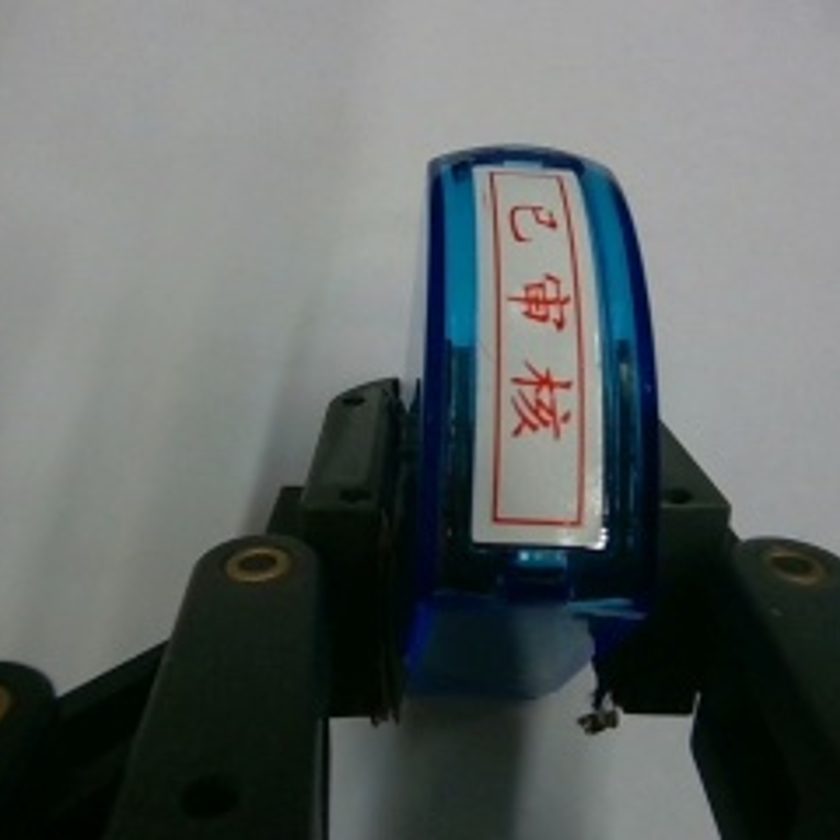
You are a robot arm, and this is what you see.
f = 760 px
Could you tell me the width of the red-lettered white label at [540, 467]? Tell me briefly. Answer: Measured across, the red-lettered white label at [540, 467] comes to 0.5 in.
